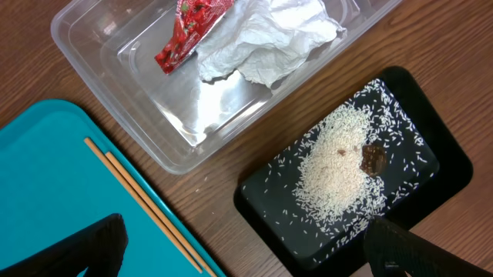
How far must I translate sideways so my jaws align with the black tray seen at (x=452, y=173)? Approximately 0.288 m to the right.
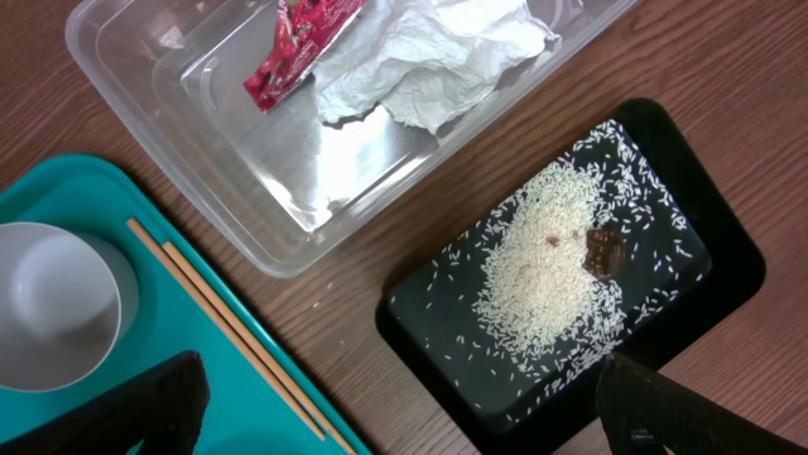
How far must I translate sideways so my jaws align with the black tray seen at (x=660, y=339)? Approximately 0.223 m to the right.
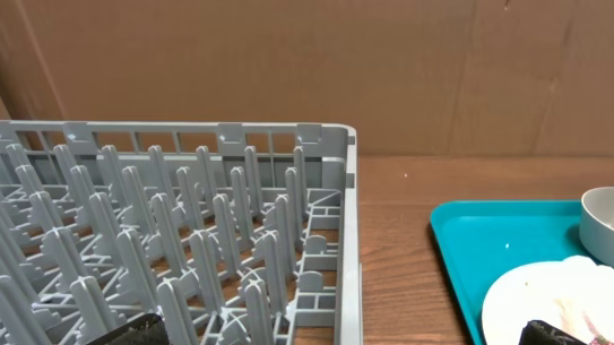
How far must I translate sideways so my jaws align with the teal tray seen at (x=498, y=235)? Approximately 0.172 m to the right.
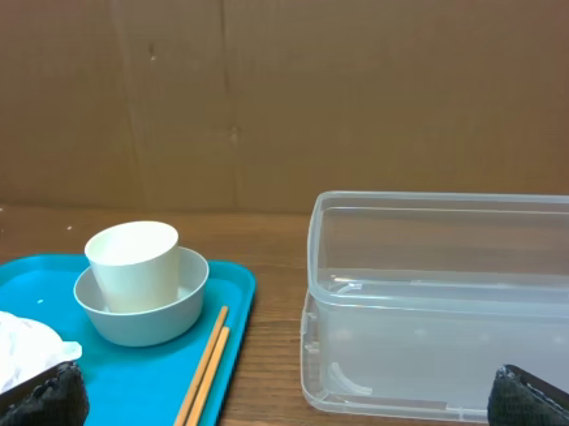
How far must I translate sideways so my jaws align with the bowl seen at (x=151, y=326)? Approximately 0.112 m to the left.
